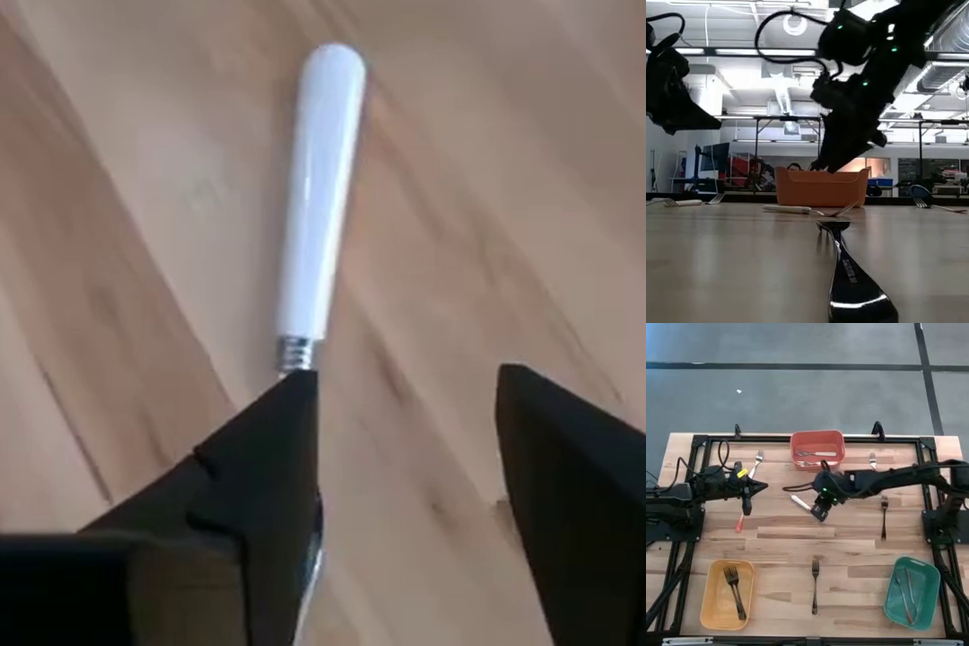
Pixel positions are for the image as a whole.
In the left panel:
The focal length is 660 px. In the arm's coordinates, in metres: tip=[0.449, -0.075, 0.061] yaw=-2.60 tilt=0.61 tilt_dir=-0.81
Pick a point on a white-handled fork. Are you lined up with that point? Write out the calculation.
White-handled fork: pixel (314, 203)
Spot straight below the gripper: (425, 413)
Gap right in the picture ≈ -0.029 m
Gap up in the picture ≈ 0.058 m
Picture right, in the arm's axes = (cos(yaw), sin(yaw)) = (cos(-2.60), sin(-2.60)) = (-0.857, -0.516)
Picture up, in the arm's axes = (-sin(yaw), cos(yaw)) = (0.516, -0.857)
Move = gap right * picture right + gap up * picture up = -0.029 * (-0.857, -0.516) + 0.058 * (0.516, -0.857) = (0.055, -0.035) m
Goal = tip + move = (0.449, -0.075) + (0.055, -0.035) = (0.504, -0.110) m
Distance to move = sqrt(0.055^2 + (-0.035)^2) = 0.065 m
Lined up (within 0.02 m)? 0.065 >= 0.02, so no
